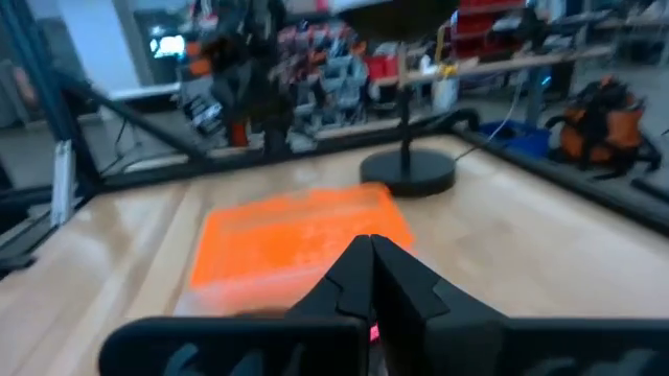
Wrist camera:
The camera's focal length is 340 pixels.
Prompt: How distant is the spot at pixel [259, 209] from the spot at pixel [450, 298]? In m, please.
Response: About 0.370 m

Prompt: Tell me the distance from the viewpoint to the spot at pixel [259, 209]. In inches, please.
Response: About 16.4 in

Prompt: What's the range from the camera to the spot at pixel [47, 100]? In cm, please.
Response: About 55.9 cm

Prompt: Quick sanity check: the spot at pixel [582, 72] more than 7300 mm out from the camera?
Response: Nope

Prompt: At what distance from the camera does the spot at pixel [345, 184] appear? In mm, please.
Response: About 553 mm

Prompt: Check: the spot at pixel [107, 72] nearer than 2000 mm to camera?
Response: Nope

